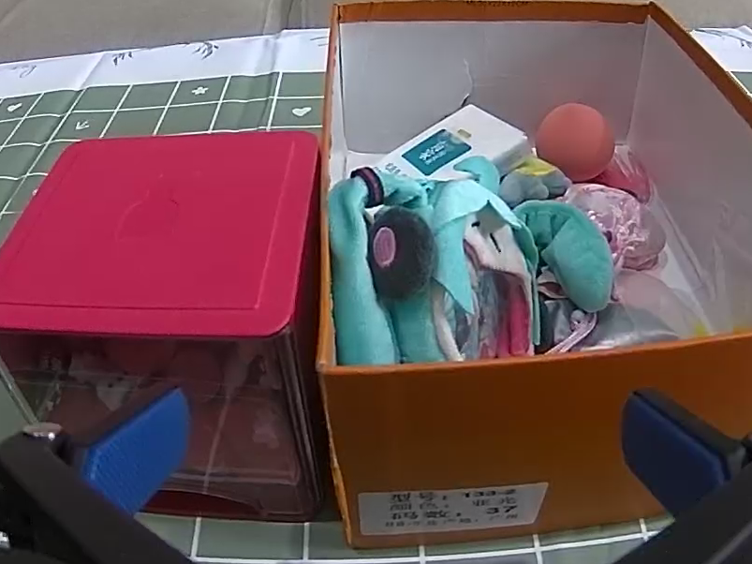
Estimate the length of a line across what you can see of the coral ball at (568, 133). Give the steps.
Actual size ≈ 5.0 cm
Edge pixels: (545, 117), (609, 162)
Size in the image = √((609 − 545)² + (162 − 117)²) = 78 px
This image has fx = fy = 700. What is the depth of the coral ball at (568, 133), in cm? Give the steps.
Depth = focal length × actual size / size in the image = 700 × 5.0 / 78 = 44.9 cm
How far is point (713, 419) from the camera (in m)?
0.22
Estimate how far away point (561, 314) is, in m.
0.32
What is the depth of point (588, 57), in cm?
44.5
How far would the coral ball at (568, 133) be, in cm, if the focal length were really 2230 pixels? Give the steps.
Depth = focal length × actual size / size in the image = 2230 × 5.0 / 78 = 142.9 cm
